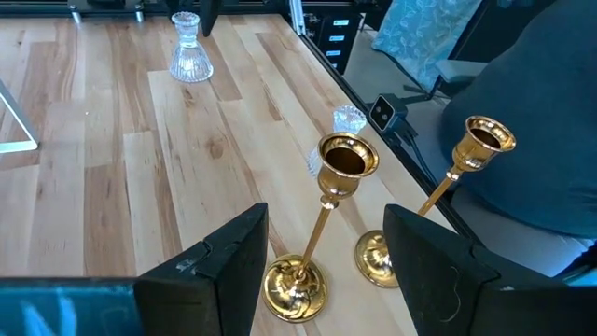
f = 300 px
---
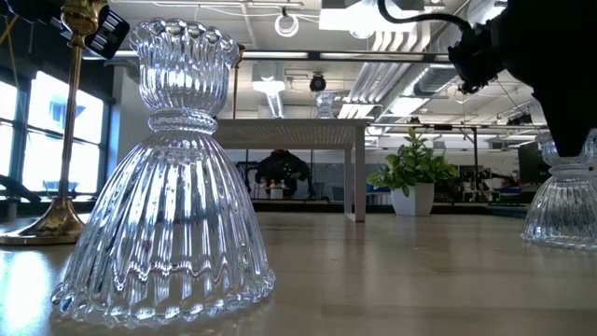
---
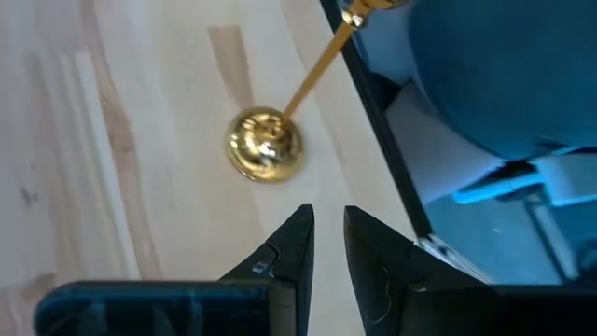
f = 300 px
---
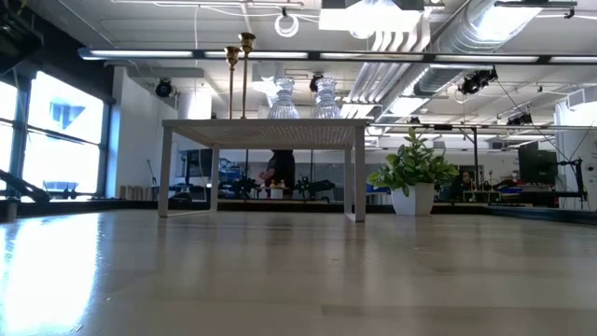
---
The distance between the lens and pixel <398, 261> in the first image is 0.094 metres.
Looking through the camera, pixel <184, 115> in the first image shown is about 0.448 metres away.
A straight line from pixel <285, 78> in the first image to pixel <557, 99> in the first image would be 0.411 metres long.
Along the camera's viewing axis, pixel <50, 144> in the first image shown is 0.372 metres out.
